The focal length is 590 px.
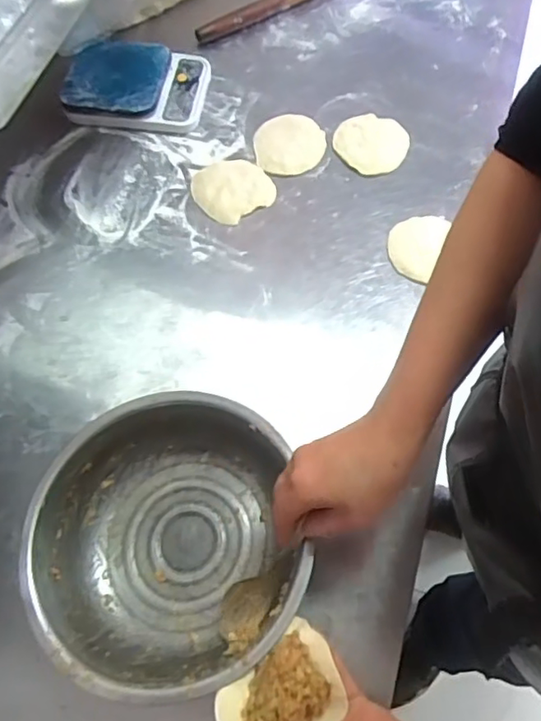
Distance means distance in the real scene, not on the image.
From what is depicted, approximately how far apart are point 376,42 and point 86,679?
0.836 metres

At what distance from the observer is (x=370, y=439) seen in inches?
16.73

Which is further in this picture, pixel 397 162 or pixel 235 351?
pixel 397 162

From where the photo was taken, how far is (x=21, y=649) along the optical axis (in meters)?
0.564

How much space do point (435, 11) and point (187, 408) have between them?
28.25 inches

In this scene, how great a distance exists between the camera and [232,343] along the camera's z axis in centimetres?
66.2

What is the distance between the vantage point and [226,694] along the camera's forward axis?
0.461 meters

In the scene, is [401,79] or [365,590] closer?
[365,590]

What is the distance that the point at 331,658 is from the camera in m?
0.456

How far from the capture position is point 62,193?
0.752 m

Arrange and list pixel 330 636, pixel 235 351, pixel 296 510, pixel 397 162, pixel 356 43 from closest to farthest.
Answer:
pixel 296 510
pixel 330 636
pixel 235 351
pixel 397 162
pixel 356 43

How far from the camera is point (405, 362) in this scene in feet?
1.408

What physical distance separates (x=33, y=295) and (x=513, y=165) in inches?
21.32

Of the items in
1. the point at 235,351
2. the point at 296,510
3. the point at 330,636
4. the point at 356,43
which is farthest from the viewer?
the point at 356,43

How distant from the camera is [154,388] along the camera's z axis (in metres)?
0.641

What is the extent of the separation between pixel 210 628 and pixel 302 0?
33.44 inches

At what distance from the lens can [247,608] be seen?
528 mm

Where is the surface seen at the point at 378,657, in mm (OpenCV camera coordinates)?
(98, 263, 543)

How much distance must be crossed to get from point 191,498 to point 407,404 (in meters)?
0.270

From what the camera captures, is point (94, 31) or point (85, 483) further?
point (94, 31)

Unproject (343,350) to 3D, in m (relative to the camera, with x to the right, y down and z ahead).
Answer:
(0.083, -0.012, 0.666)

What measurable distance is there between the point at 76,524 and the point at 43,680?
0.430ft

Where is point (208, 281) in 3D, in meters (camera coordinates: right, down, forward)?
(-0.072, -0.094, 0.694)
